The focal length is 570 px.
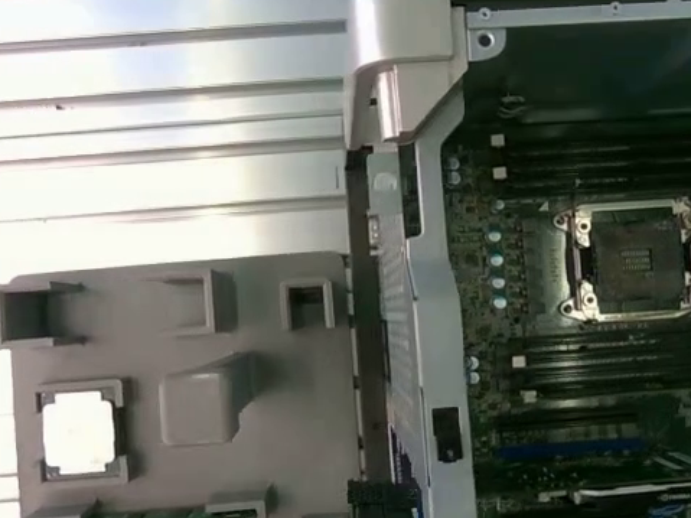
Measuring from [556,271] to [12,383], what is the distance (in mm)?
354

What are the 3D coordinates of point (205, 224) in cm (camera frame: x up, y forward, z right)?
(2.2, 37.6, -9.2)

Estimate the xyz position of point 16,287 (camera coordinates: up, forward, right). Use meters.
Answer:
(-0.017, 0.328, -0.190)

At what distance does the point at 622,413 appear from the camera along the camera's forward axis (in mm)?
354

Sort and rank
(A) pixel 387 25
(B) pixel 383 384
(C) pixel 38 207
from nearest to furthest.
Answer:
(A) pixel 387 25, (B) pixel 383 384, (C) pixel 38 207

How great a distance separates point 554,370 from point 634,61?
0.596ft

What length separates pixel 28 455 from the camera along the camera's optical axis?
35.4 cm

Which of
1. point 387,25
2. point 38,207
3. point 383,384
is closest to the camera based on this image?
point 387,25

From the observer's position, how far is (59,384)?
1.138 feet

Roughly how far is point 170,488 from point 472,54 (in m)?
0.31

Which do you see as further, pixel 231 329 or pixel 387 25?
pixel 231 329

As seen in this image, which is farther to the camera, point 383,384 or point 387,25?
point 383,384

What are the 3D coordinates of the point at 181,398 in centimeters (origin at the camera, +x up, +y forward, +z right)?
(-5.6, 22.4, -6.5)

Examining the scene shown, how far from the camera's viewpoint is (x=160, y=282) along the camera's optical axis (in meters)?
0.36

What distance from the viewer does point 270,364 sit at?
1.192 ft

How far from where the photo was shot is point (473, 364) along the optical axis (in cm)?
34.6

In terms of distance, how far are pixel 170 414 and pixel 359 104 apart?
15.4 centimetres

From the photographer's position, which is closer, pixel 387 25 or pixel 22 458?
pixel 387 25

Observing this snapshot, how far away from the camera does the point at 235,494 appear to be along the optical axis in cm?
35.2

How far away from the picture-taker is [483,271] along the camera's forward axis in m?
0.36

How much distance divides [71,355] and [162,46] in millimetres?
211

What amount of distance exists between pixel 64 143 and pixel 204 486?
0.795 ft

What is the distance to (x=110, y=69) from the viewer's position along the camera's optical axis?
1.263ft
